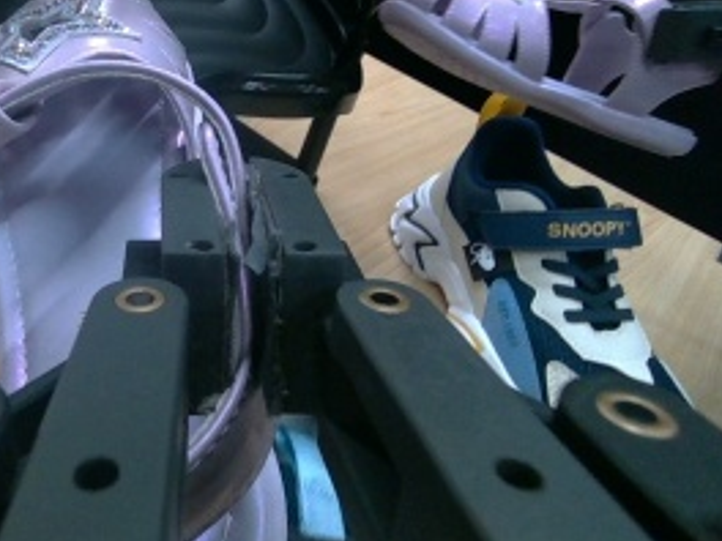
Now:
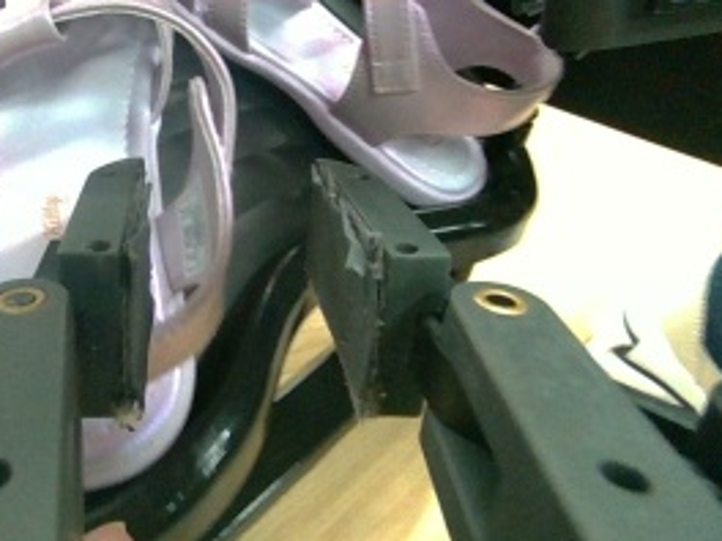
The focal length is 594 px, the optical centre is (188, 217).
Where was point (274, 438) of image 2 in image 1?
hidden
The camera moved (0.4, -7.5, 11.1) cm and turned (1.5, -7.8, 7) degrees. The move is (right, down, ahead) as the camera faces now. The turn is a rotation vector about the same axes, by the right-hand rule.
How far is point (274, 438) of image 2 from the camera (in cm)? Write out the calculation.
In image 1: hidden, so can't triangulate
Estimated depth ≈ 24.6 cm
